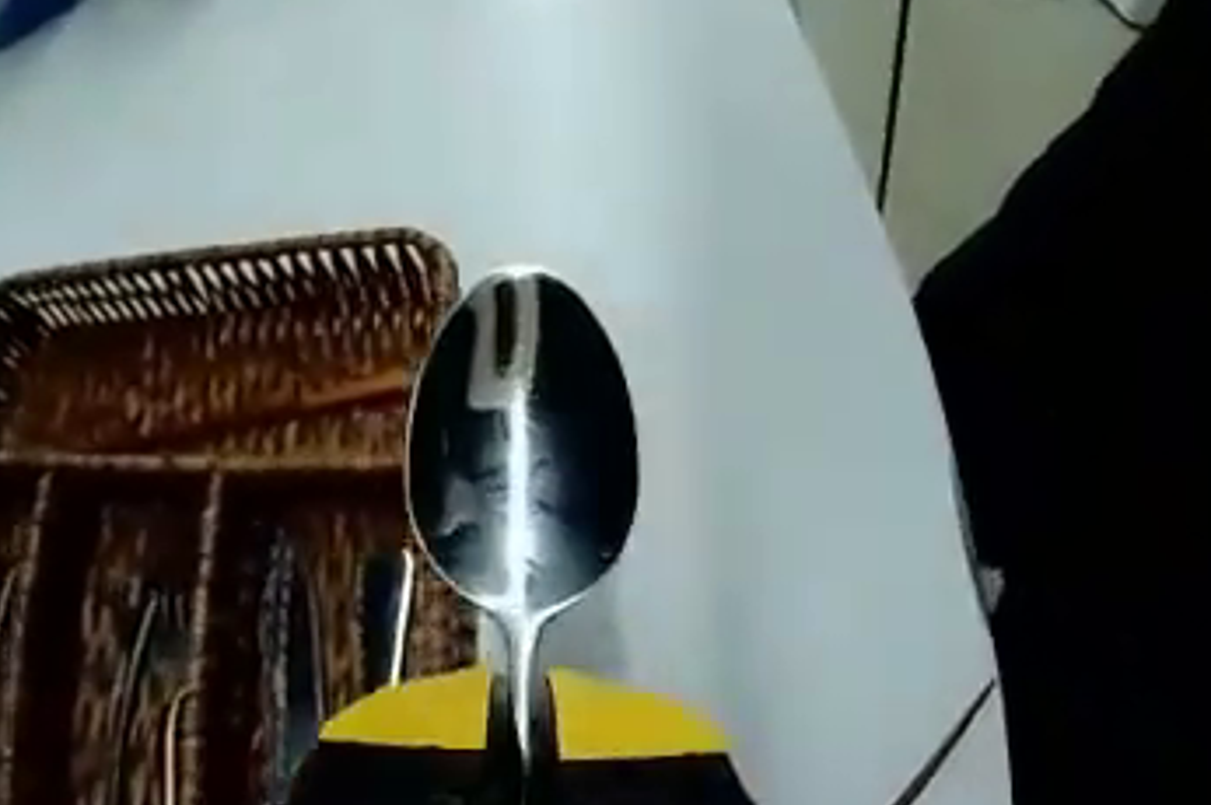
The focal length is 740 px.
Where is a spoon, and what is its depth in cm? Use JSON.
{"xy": [523, 411], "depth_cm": 12.6}
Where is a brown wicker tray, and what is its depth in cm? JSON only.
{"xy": [71, 579], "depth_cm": 25.1}
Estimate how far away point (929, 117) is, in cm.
139.0
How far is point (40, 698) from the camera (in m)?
0.21
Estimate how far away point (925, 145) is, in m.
1.35
